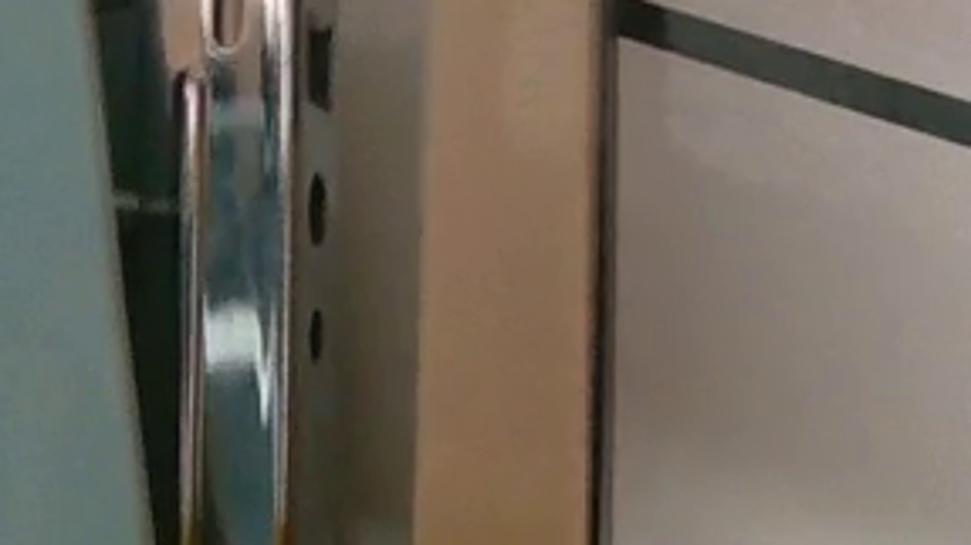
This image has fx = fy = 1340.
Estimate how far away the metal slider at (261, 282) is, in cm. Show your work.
Actual size ≈ 1.1 cm
Edge pixels: (182, 286), (327, 280)
Size in pixels = √((327 − 182)² + (286 − 280)²) = 145 px
Depth = focal length × actual size ÷ size in pixels = 1340 × 1.1 ÷ 145 = 10.2 cm
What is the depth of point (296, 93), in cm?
10.3
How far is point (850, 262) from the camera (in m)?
0.120
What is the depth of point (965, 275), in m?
0.118
